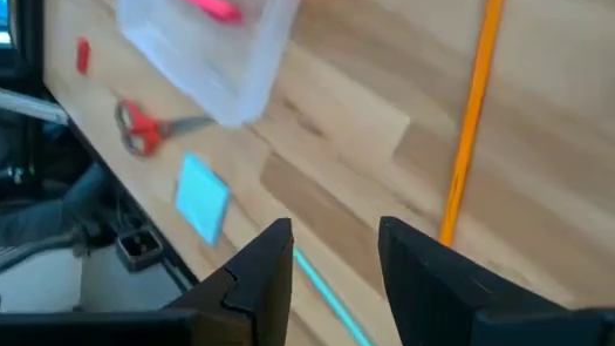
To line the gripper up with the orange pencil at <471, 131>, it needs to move 91 millimeters to the right.
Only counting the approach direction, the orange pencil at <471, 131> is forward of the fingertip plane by 128 millimeters.
